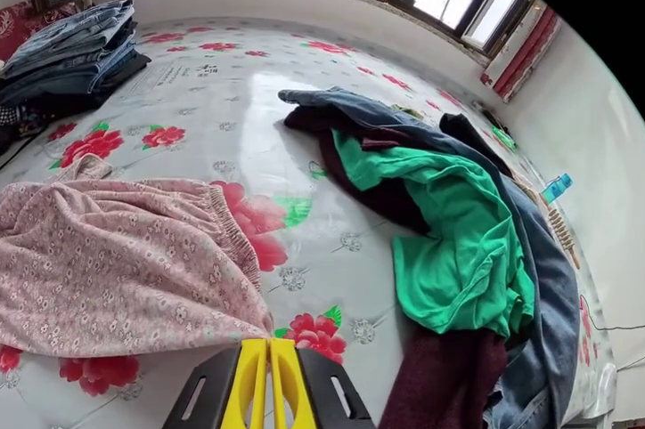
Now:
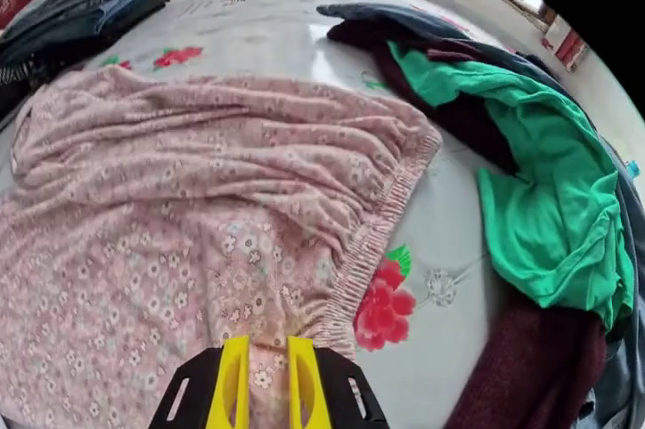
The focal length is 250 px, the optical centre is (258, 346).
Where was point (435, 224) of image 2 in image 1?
[359, 290]
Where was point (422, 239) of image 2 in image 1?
[350, 302]
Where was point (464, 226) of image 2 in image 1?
[380, 288]
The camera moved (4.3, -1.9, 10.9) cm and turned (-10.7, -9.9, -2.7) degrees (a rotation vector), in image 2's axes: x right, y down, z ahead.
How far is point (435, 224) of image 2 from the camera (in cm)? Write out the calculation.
Match in image 1: (359, 290)
Lens distortion: too large to triangulate
Depth by eye ~ 17.9 cm
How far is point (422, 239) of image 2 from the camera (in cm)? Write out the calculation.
Match in image 1: (350, 302)
Lens distortion: too large to triangulate
Depth by eye ~ 18.1 cm
